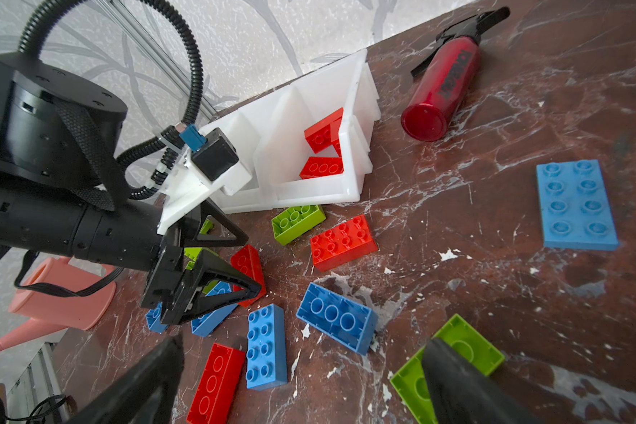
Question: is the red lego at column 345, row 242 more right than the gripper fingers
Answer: Yes

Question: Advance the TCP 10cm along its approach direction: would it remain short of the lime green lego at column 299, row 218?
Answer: Yes

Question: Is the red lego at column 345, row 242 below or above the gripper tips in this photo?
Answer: Above

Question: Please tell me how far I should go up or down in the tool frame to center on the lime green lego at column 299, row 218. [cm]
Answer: down 6

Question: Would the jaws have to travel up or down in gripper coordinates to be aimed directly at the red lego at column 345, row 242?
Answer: down

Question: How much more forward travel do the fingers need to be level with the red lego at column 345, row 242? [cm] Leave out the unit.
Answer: 14

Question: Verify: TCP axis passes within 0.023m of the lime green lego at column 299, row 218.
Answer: No

